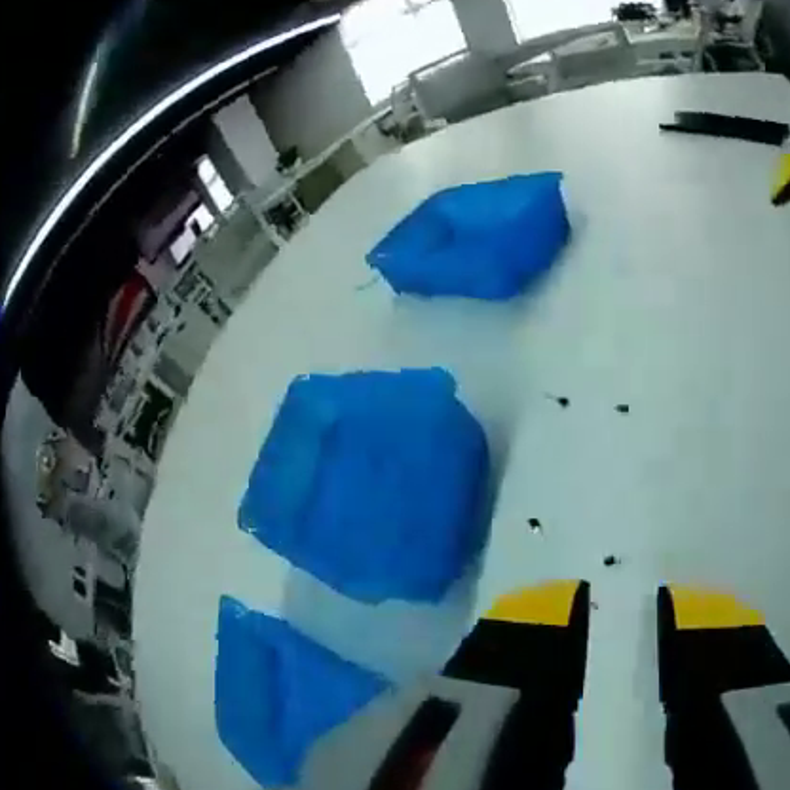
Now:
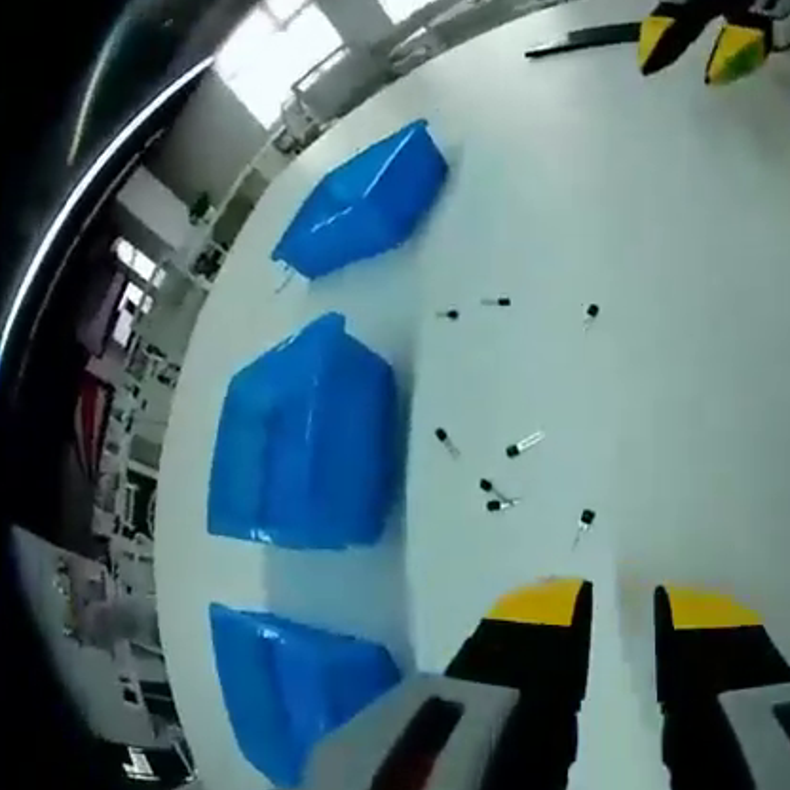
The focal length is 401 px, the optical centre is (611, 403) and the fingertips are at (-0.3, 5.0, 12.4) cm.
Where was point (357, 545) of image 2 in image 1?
[414, 601]
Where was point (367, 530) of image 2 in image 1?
[431, 594]
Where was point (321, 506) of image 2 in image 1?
[378, 553]
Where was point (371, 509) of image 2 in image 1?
[437, 579]
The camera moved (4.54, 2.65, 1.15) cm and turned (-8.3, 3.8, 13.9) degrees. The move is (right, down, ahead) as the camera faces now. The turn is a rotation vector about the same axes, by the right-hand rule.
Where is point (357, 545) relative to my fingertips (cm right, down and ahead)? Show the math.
In image 1: (414, 601)
Lens distortion: too large to triangulate
Depth ≈ 18.2 cm
Right of the camera ≈ -14.3 cm
Down from the camera ≈ 8.0 cm
Offset = (right, down, depth) - fingertips = (-14.3, 8.0, 18.2) - (-0.3, 5.0, 12.4) = (-14.0, 3.0, 5.8) cm
Between the fingers? no
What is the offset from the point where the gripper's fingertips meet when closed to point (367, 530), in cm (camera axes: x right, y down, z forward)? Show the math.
In image 1: (431, 594)
Lens distortion: too large to triangulate
Depth ≈ 17.0 cm
Right of the camera ≈ -12.5 cm
Down from the camera ≈ 6.5 cm
Offset = (right, down, depth) - fingertips = (-12.5, 6.5, 17.0) - (-0.3, 5.0, 12.4) = (-12.2, 1.5, 4.6) cm
Between the fingers? no
